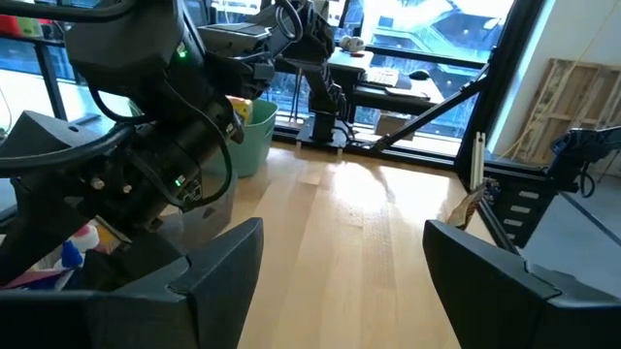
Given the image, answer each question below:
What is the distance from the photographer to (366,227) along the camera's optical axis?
0.541 m

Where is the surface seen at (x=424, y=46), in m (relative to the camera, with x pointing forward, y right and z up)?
(3.135, 1.115, 1.322)

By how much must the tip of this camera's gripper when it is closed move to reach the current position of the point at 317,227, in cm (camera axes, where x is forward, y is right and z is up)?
(41.5, -0.3, -6.4)

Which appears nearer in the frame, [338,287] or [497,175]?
[338,287]

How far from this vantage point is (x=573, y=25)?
2741mm

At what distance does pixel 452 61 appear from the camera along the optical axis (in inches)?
123.95

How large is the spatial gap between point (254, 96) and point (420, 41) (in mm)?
3313

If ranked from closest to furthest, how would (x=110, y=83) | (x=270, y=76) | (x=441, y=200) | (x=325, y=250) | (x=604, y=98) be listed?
(x=110, y=83) → (x=270, y=76) → (x=325, y=250) → (x=441, y=200) → (x=604, y=98)

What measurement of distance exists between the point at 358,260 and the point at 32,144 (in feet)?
1.290

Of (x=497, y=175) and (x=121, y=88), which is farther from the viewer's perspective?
(x=497, y=175)

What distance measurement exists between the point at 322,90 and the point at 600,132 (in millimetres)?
635

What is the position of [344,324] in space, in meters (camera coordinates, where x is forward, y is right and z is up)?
(0.368, 0.037, -0.172)

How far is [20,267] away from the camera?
222 millimetres

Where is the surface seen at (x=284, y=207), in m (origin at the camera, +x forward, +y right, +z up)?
(0.566, -0.051, -0.055)

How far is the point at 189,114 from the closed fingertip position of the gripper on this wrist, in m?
0.169

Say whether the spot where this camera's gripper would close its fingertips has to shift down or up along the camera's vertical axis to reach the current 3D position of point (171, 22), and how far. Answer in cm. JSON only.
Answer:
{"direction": "up", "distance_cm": 11.3}

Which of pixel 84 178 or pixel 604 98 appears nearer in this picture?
pixel 84 178

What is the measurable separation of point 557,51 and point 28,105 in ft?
15.938

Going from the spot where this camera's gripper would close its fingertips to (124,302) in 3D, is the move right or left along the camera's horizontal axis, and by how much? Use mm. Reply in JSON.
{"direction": "left", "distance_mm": 36}

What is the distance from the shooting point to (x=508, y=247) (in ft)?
1.751

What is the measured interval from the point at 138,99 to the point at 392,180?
1.942ft

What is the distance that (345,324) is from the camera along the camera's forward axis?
0.368 m

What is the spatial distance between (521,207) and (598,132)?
231mm

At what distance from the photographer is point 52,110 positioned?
2602mm

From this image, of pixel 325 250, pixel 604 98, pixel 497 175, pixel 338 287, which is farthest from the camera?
pixel 604 98

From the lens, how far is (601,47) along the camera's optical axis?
2.766 meters

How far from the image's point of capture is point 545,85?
297.0 cm
